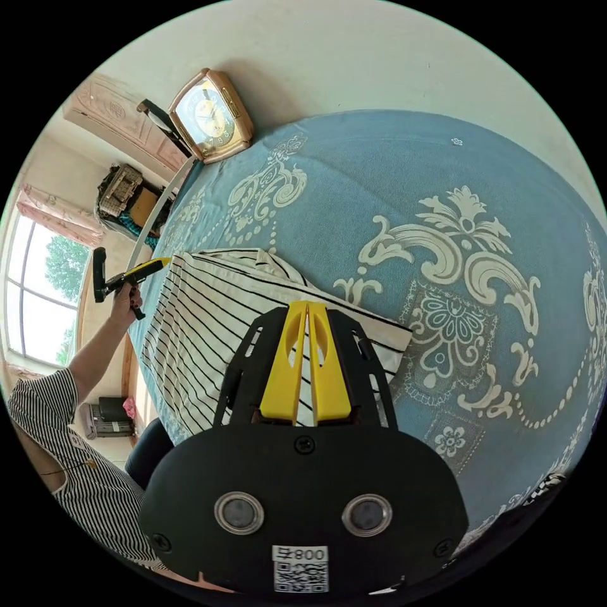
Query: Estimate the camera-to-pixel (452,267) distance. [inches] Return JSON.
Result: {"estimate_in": 5.8}
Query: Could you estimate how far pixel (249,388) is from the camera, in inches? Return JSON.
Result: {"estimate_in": 2.6}
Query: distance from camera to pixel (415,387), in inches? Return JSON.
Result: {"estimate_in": 5.6}
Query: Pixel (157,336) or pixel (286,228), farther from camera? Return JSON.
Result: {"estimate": "pixel (157,336)"}
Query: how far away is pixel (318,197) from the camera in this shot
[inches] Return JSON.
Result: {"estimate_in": 9.6}
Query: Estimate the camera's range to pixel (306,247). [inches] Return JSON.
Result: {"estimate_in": 9.2}
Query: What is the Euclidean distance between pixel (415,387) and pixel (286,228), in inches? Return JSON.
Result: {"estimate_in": 10.7}
